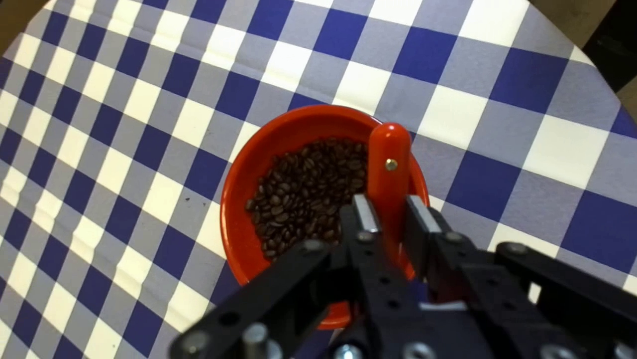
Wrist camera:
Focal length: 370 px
Query: The spot at pixel (530,215) is how far from the camera? [m]
Result: About 0.269 meters.
Query: The spot at pixel (175,244) or the spot at pixel (27,68): which one is farther away from the camera?
Result: The spot at pixel (27,68) is the more distant one.
Query: How far into the scene is the spot at pixel (237,294), counting from the camera? [m]
Result: About 0.096 meters from the camera.
Query: depth of the spot at pixel (609,245)
[m]
Result: Estimated at 0.250 meters.
Query: Estimate the camera's range to the spot at pixel (372,70). [m]
Result: I'd say 0.326 meters.
Query: I'd like the distance from the camera to the spot at pixel (468,200). [m]
Result: Estimated at 0.285 meters.
